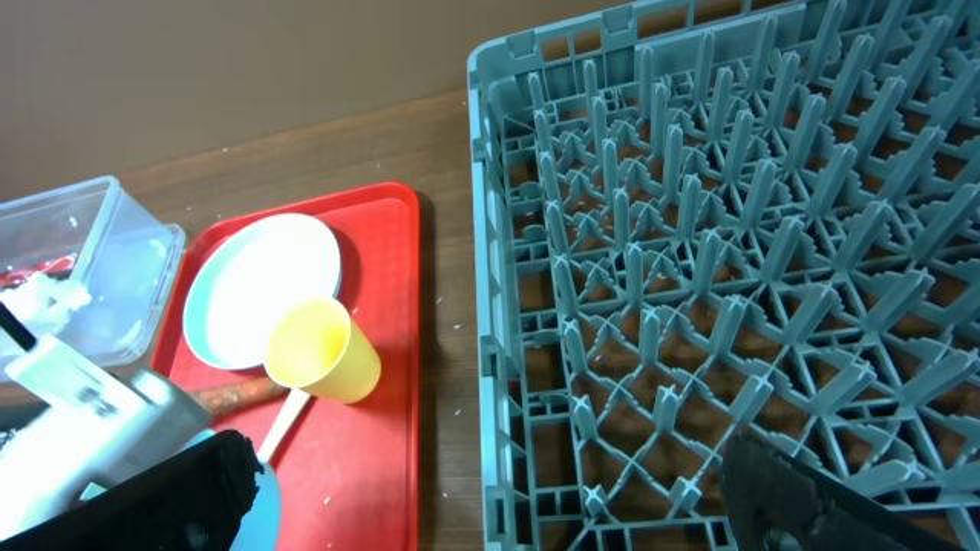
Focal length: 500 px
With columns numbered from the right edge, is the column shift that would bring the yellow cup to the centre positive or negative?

negative

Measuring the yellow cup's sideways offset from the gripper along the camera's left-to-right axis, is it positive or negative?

negative

